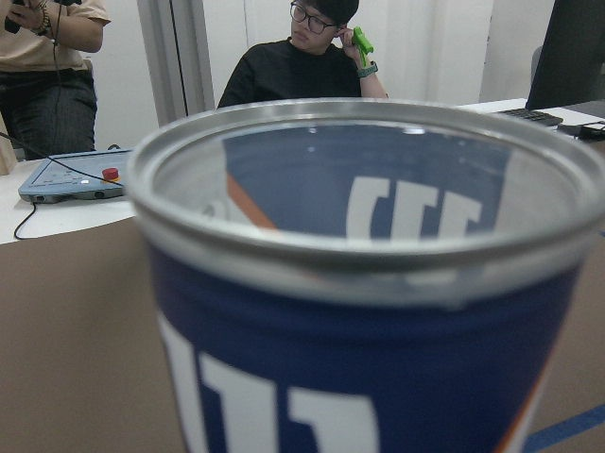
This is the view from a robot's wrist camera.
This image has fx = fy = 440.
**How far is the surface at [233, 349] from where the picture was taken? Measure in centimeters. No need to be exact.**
Roughly 12 cm.

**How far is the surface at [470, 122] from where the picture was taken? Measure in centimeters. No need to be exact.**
Roughly 21 cm.

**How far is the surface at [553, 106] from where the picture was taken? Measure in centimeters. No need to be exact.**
Roughly 83 cm.

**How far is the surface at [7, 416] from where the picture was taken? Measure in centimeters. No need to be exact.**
Roughly 28 cm.

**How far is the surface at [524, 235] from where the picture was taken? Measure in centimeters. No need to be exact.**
Roughly 14 cm.

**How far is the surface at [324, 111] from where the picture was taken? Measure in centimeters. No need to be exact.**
Roughly 19 cm.

